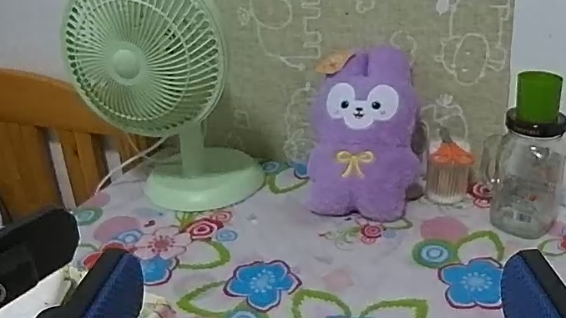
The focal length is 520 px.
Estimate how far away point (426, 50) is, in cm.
67.7
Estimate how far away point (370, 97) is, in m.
0.637
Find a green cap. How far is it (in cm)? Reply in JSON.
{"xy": [535, 89], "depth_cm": 51.7}
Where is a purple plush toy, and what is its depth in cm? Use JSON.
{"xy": [364, 164], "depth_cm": 60.8}
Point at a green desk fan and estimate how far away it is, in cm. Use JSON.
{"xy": [141, 32], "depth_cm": 53.8}
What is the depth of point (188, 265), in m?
0.537
